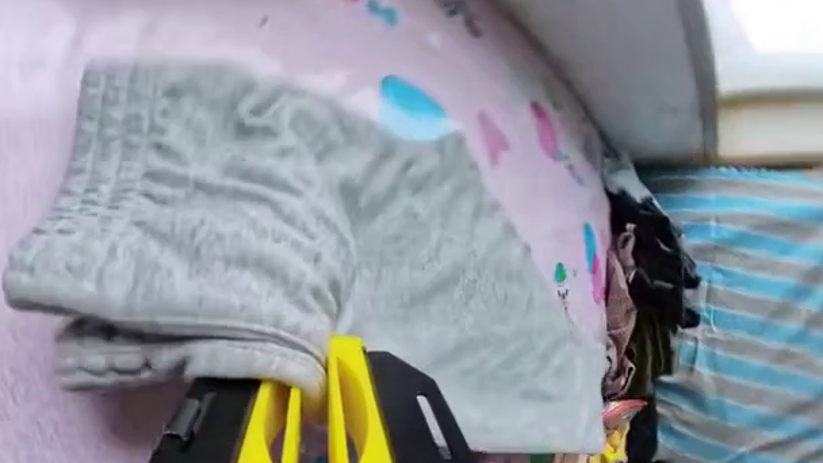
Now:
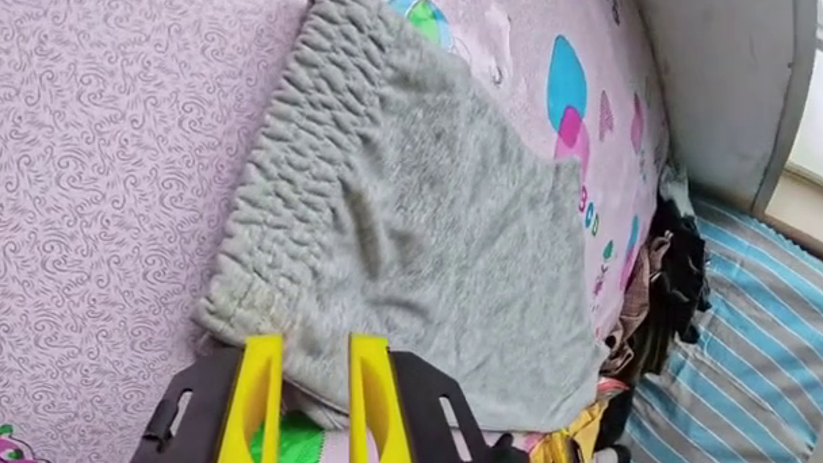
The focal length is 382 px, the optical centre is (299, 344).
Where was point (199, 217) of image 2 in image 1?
out of view
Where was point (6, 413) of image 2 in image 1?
out of view
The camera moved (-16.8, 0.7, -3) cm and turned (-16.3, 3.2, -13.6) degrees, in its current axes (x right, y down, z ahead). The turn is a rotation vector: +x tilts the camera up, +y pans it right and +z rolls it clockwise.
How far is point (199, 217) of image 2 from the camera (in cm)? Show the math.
Same point in image 1: out of view, so can't triangulate
Depth by eye ≈ 20.4 cm
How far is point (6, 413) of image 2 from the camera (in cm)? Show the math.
Same point in image 1: out of view, so can't triangulate
Depth by eye ≈ 17.7 cm
